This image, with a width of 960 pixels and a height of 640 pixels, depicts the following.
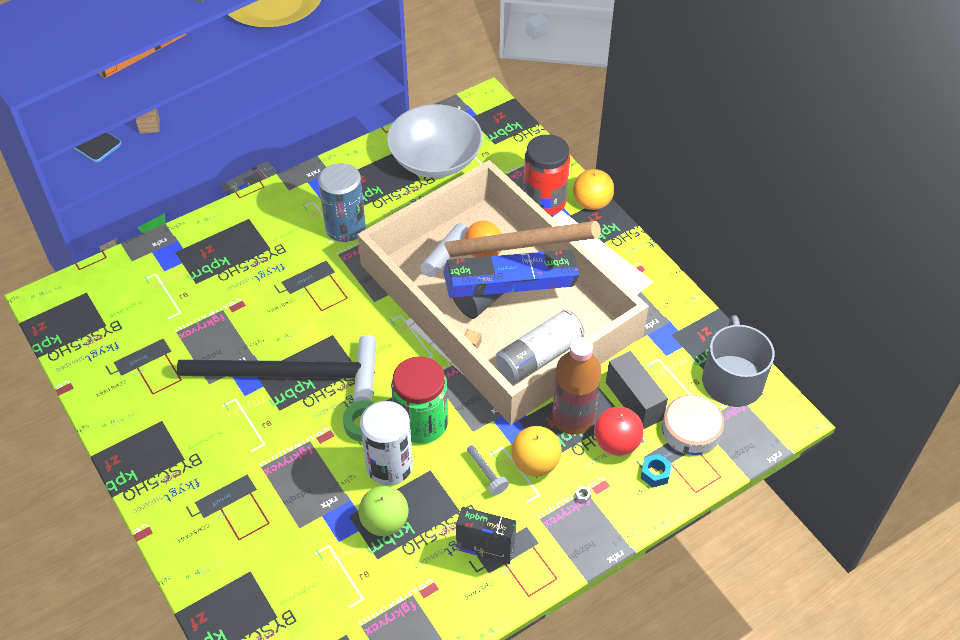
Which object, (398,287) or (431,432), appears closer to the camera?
(431,432)

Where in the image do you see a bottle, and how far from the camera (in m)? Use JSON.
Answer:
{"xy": [576, 388], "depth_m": 1.664}

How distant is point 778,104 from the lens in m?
1.997

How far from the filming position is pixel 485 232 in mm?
1847

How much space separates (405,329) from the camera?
1871 millimetres

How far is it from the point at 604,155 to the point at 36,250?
1421 millimetres

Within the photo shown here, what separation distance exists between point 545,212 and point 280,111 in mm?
1150

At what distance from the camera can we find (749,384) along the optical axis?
68.60 inches

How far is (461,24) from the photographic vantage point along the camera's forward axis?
137.96 inches

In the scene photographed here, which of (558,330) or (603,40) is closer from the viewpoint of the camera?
(558,330)

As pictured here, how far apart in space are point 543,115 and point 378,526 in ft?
6.160

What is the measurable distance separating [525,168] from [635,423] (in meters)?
0.482

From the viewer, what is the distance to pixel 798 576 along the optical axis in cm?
247.8

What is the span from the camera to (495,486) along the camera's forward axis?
167.8 centimetres

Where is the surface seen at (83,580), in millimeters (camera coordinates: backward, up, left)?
(-2468, -526, 801)

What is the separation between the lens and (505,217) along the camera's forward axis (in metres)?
2.006

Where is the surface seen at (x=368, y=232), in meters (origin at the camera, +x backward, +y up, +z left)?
(-1.890, 0.135, 0.172)

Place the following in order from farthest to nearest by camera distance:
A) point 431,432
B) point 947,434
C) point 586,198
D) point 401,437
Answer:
point 947,434
point 586,198
point 431,432
point 401,437
